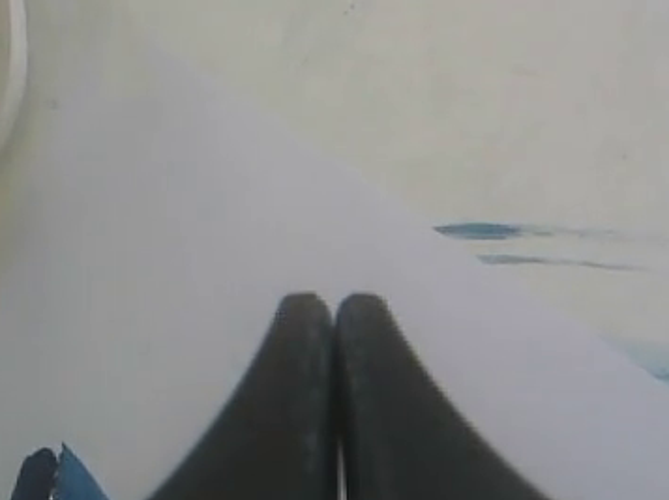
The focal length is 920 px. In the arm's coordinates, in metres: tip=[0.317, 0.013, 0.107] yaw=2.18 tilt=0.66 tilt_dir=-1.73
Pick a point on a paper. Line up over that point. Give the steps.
Paper: pixel (173, 216)
Going straight down, the gripper lands at: (526, 308)
Gap right in the picture ~ -0.097 m
Gap up in the picture ~ 0.018 m
Picture right, in the arm's axes = (cos(yaw), sin(yaw)) = (cos(2.18), sin(2.18)) = (-0.572, 0.820)
Picture up, in the arm's axes = (-sin(yaw), cos(yaw)) = (-0.820, -0.572)
Move = gap right * picture right + gap up * picture up = -0.097 * (-0.572, 0.820) + 0.018 * (-0.820, -0.572) = (0.041, -0.090) m
Goal = tip + move = (0.317, 0.013) + (0.041, -0.090) = (0.358, -0.077) m
Length of the move = sqrt(0.041**2 + (-0.090)**2) = 0.099 m
Lined up before the move (within 0.02 m)? 0.099 >= 0.02, so no
